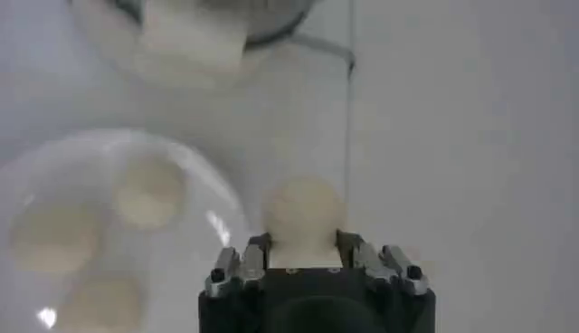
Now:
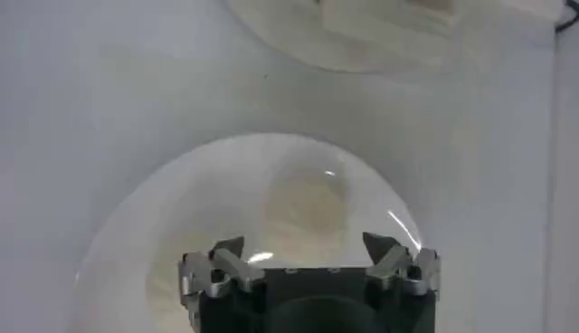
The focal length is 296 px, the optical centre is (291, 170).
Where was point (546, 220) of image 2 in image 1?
[344, 191]
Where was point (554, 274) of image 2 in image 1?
[348, 228]
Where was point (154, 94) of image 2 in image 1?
[18, 93]
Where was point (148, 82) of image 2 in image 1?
[13, 84]
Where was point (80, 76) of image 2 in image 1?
out of view
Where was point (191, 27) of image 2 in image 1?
[54, 44]
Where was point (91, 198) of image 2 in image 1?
out of view
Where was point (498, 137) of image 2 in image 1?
[307, 133]
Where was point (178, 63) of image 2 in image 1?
[42, 71]
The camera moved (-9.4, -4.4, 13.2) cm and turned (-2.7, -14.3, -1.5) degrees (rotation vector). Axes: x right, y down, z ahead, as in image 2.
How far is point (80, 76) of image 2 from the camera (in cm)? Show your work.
Match in image 1: out of view, so can't triangulate
Depth by eye ≈ 24.4 cm
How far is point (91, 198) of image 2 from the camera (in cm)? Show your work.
Match in image 1: out of view, so can't triangulate
Depth by eye ≈ 24.0 cm
